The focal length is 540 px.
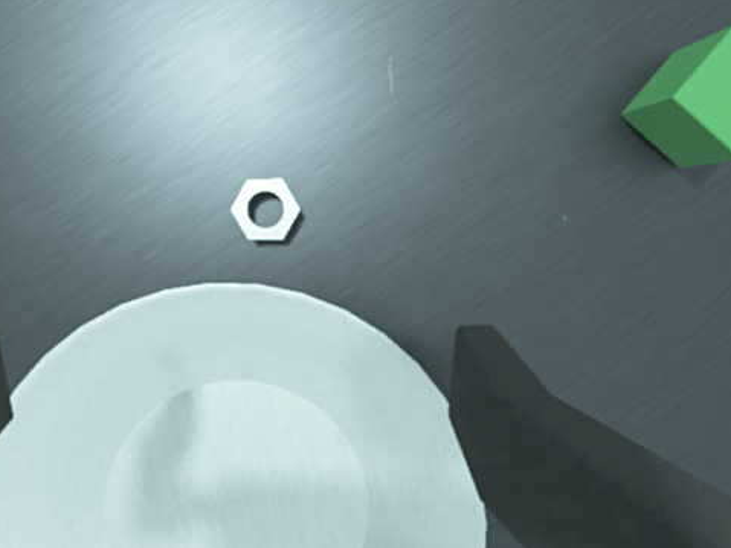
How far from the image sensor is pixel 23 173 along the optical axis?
17.5cm

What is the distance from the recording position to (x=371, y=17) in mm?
180

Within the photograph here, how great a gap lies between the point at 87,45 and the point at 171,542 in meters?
0.173

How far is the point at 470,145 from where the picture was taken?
188mm

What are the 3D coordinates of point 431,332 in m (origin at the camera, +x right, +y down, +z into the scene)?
(0.023, 0.020, 0.194)

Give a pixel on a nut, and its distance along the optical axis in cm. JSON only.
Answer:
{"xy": [244, 209], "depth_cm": 17.3}

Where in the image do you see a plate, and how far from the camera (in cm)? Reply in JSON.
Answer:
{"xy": [226, 464], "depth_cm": 18.8}

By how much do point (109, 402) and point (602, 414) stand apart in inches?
6.70

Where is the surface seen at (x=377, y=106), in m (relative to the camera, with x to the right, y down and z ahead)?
(0.004, -0.058, 0.183)

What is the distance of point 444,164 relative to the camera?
18.8 centimetres

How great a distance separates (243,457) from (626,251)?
0.151 metres

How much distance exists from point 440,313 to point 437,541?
0.242 feet

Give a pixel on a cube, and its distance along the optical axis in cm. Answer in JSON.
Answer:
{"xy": [713, 99], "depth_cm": 16.5}

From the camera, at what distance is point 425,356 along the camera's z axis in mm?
194

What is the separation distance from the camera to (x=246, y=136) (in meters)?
0.181

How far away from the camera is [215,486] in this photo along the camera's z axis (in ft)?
0.619

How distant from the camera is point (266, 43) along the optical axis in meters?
0.178
